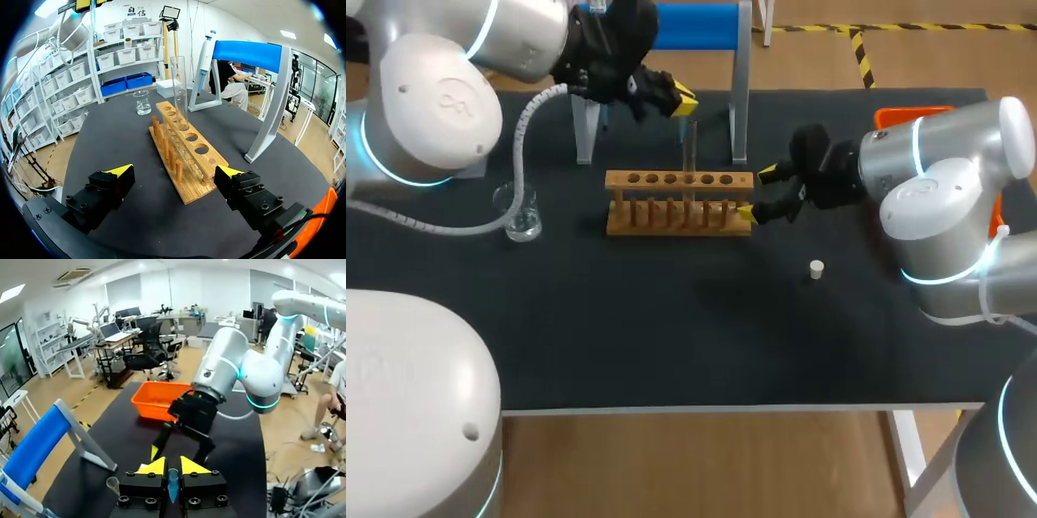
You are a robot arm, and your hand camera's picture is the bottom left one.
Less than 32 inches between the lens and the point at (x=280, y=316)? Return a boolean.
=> True
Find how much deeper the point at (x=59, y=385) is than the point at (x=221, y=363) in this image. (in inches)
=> 93.8
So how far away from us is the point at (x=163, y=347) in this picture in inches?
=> 79.2
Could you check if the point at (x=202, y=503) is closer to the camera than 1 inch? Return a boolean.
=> False
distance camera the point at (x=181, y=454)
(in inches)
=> 17.9
